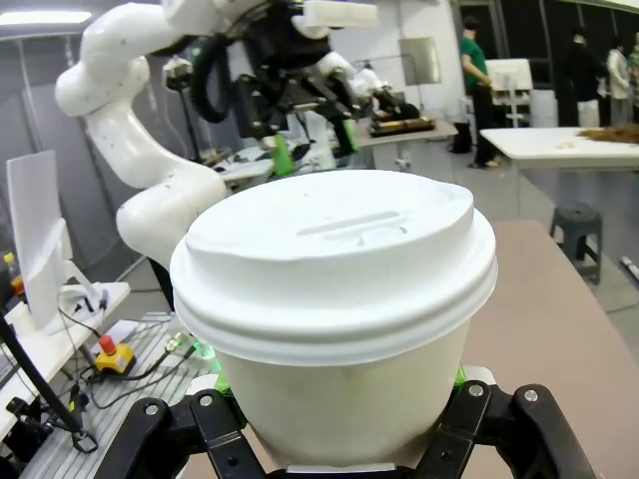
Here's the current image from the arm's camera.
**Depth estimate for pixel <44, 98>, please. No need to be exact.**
254 cm

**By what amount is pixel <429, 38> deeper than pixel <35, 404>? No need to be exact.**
458 cm

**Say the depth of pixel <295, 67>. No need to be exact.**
35 cm

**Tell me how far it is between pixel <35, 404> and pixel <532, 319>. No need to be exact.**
104 cm

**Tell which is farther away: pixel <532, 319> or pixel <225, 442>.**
pixel <532, 319>

